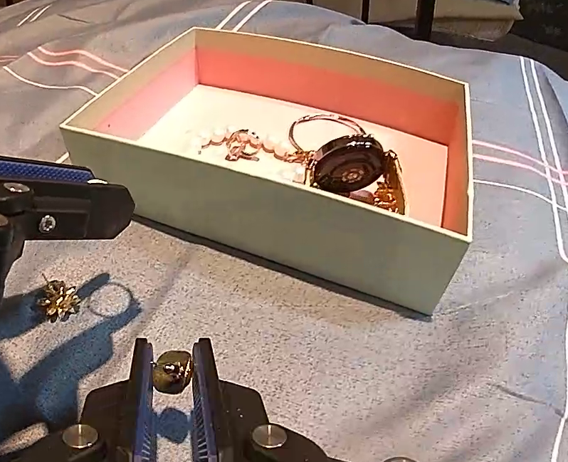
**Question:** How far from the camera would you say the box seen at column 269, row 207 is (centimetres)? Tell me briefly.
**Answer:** Looking through the camera, the box seen at column 269, row 207 is about 18.4 centimetres away.

